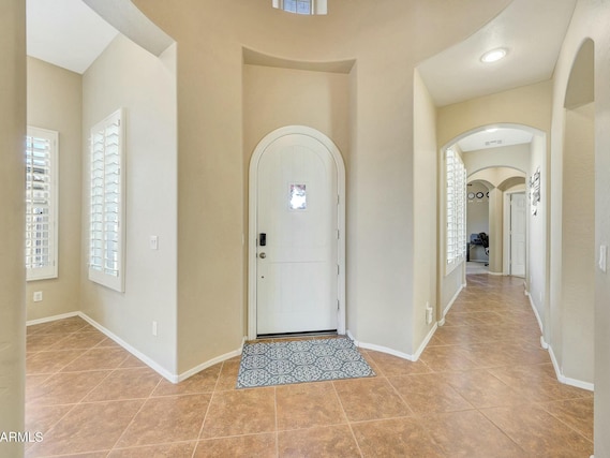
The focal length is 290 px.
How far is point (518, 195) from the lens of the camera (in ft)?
22.9

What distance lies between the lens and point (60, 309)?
3.63 metres

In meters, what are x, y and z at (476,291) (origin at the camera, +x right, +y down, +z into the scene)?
(3.23, 1.16, 5.32)

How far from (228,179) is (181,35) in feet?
3.77

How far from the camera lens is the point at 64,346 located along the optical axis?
113 inches

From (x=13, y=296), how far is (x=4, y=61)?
2.44 feet

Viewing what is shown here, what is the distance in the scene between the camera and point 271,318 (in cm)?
307

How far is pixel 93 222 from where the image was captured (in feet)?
10.6

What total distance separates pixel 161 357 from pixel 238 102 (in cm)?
234

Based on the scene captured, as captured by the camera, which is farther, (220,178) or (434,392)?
(220,178)

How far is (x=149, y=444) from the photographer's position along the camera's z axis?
1.63 metres

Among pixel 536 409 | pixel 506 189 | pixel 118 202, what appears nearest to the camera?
pixel 536 409

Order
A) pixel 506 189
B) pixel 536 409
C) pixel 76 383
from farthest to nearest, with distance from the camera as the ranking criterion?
pixel 506 189, pixel 76 383, pixel 536 409

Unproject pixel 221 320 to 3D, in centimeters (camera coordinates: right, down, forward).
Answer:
(-75, 82, 258)

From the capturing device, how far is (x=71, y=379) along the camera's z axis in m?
2.32

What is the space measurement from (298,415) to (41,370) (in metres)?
2.26

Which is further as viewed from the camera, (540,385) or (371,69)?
(371,69)

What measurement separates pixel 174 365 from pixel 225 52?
2.69 meters

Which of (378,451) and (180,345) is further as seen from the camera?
(180,345)

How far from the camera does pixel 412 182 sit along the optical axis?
2568 mm

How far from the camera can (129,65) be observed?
9.09 feet

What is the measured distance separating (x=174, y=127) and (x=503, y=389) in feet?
10.6

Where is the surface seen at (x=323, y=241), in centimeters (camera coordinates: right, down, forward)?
(20, 14, 312)
